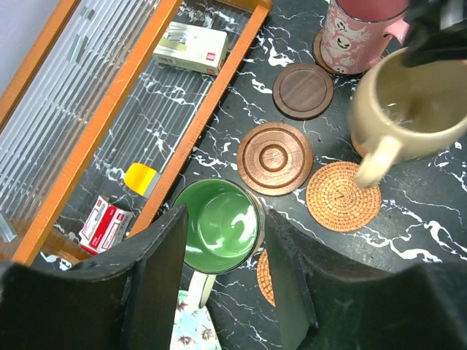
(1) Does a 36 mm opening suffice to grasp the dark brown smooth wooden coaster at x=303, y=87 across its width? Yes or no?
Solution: no
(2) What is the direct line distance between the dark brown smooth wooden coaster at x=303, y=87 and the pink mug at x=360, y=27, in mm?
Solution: 123 mm
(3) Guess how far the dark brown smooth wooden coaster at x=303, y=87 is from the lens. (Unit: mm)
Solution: 426 mm
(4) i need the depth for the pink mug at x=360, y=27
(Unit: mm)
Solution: 312 mm
